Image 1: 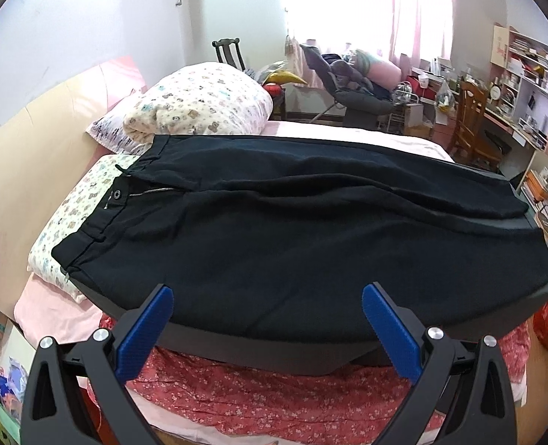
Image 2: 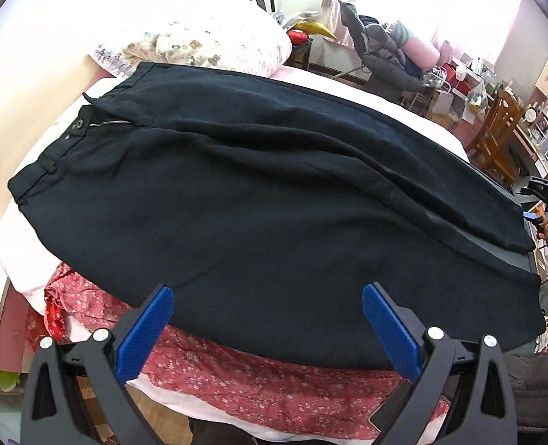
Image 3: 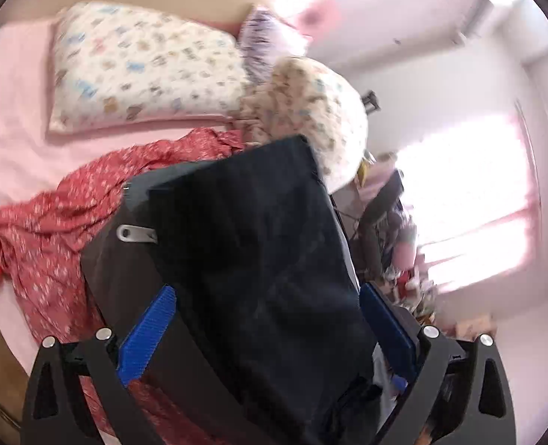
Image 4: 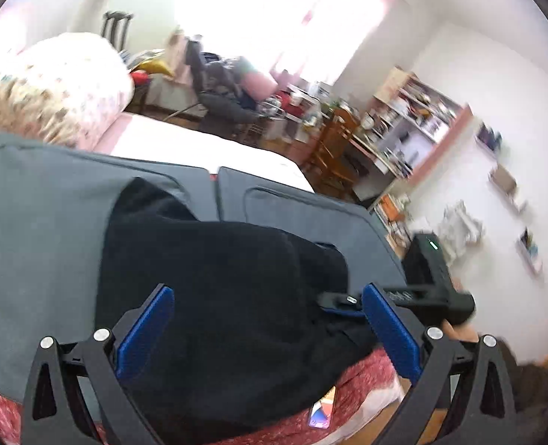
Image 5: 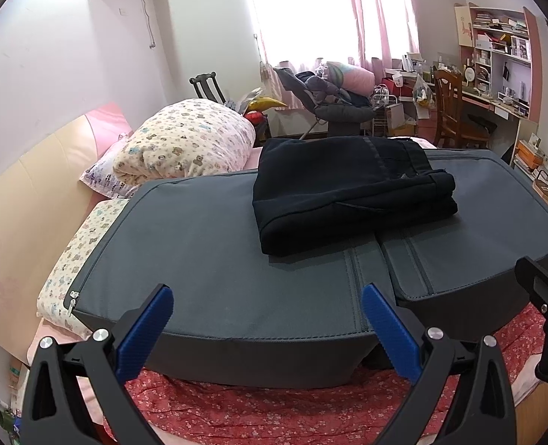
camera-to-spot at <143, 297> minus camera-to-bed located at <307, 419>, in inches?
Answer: -2.6 inches, approximately.
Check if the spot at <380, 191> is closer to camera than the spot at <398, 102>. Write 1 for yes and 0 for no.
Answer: 1
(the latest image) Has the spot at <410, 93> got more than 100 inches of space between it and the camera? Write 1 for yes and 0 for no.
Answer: 0
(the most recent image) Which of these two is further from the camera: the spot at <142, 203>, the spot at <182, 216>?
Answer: The spot at <142, 203> is more distant.
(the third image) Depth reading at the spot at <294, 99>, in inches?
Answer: I'd say 24.8 inches.
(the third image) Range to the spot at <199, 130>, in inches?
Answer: Roughly 23.1 inches from the viewpoint.
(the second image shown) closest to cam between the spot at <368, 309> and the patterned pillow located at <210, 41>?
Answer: That would be the spot at <368, 309>.
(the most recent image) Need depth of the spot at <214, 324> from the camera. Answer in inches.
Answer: That's 8.6 inches.
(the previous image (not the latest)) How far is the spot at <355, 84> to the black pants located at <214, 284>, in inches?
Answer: I'd say 115.0 inches.
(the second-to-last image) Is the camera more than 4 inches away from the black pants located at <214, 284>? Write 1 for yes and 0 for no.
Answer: 1
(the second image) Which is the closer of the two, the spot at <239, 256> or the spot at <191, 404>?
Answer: The spot at <239, 256> is nearer.
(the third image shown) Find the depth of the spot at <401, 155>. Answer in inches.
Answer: It's about 79.4 inches away.
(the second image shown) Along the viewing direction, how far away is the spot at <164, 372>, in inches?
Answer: 12.8 inches or so.
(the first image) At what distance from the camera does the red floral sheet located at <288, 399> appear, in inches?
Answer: About 13.2 inches from the camera.
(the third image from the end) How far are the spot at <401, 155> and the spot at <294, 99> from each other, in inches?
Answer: Straight line: 73.9 inches.
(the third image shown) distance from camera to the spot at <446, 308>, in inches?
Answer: Depth: 86.4 inches.
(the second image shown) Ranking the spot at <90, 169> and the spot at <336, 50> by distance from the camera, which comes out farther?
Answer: It would be the spot at <336, 50>.
